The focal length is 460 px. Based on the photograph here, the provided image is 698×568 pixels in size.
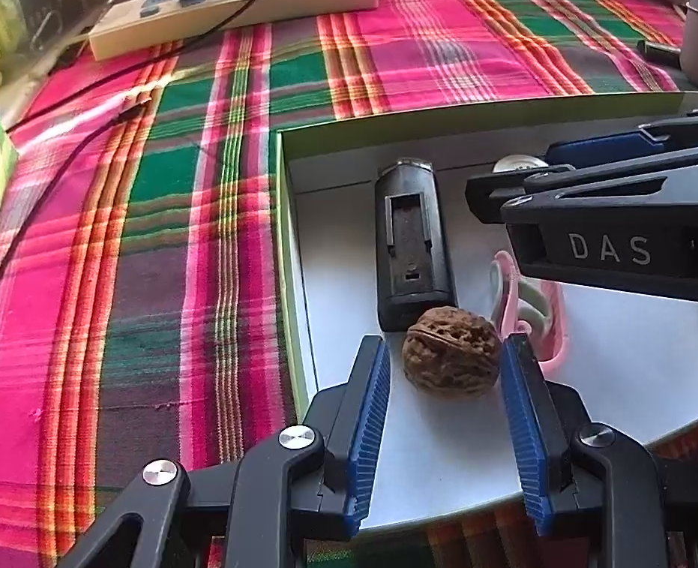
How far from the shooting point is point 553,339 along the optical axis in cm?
13.1

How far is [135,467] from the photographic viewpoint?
140 mm

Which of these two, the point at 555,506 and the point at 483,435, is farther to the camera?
the point at 483,435

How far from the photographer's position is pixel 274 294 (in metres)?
0.174

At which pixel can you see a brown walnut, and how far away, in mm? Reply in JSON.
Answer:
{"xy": [451, 353], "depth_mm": 126}

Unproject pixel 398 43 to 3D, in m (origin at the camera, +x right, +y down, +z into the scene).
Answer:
(0.027, -0.156, 0.271)

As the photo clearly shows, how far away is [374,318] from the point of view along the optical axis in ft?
0.528

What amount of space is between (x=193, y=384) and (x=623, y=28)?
1.300 ft

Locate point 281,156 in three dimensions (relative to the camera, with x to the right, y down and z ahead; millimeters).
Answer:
(-26, -47, 167)

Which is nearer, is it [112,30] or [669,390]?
[669,390]

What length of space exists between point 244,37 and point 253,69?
0.192ft

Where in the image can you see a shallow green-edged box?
(286, 201)

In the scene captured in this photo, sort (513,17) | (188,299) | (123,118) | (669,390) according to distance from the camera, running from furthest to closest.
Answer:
(513,17) → (123,118) → (188,299) → (669,390)

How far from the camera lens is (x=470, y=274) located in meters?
0.167

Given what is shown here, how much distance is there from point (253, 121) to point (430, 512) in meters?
0.206

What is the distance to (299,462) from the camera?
0.260 feet

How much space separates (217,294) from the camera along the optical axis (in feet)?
0.581

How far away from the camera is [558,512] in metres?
0.064

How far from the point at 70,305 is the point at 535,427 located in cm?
19.1
